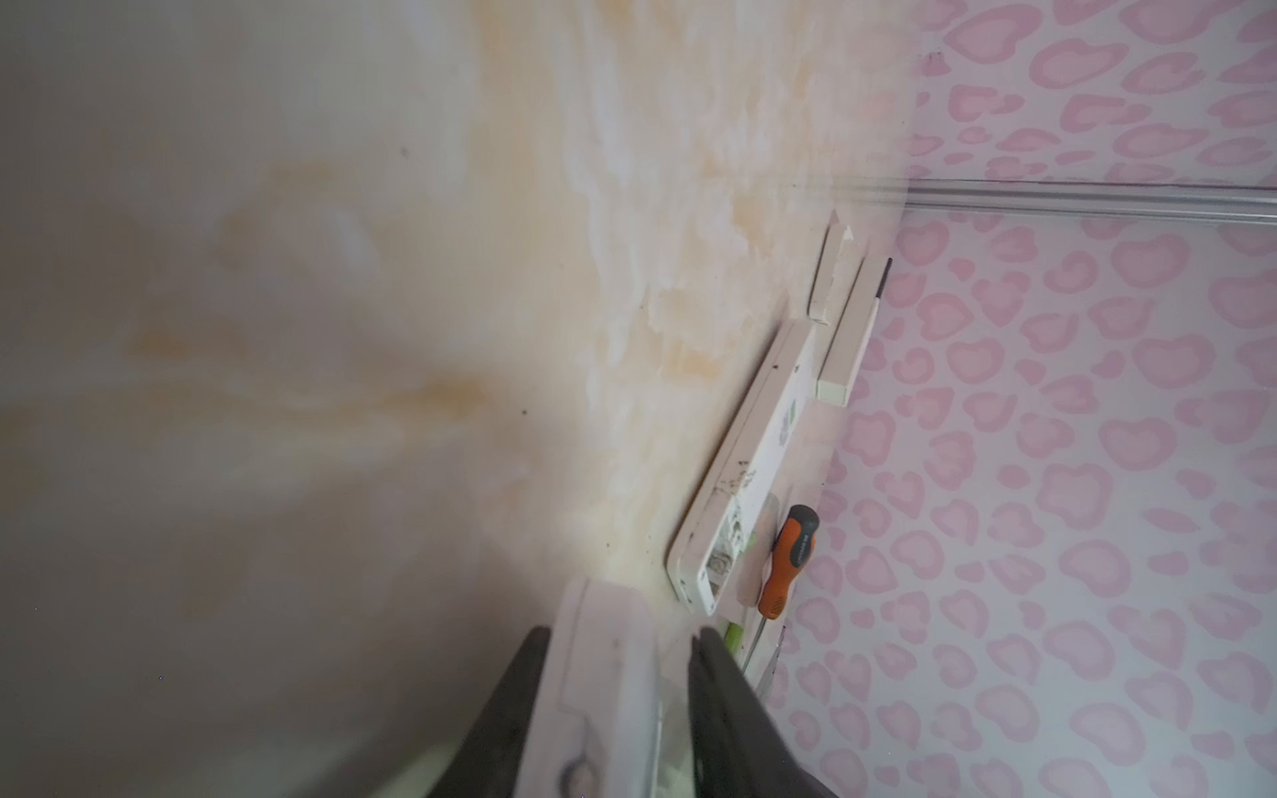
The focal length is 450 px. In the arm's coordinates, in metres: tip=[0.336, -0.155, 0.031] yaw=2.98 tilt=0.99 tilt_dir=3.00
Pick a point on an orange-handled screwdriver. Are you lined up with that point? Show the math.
Orange-handled screwdriver: at (791, 550)
Spot straight below the gripper: (535, 604)
Gap right in the picture ≈ 0.283 m
Gap up in the picture ≈ -0.198 m, ignoring height (the point only appears above the landing spot because of the viewpoint)
Picture right, in the arm's axes = (cos(yaw), sin(yaw)) = (cos(2.98), sin(2.98)) = (-0.987, 0.161)
Picture up, in the arm's axes = (-sin(yaw), cos(yaw)) = (-0.161, -0.987)
Move = gap right * picture right + gap up * picture up = 0.283 * (-0.987, 0.161) + (-0.198) * (-0.161, -0.987) = (-0.247, 0.241) m
Goal = tip + move = (0.336, -0.155) + (-0.247, 0.241) = (0.089, 0.086) m
Distance to move = sqrt((-0.247)^2 + 0.241^2) = 0.345 m
Lined up (within 0.02 m)? 0.345 >= 0.02, so no
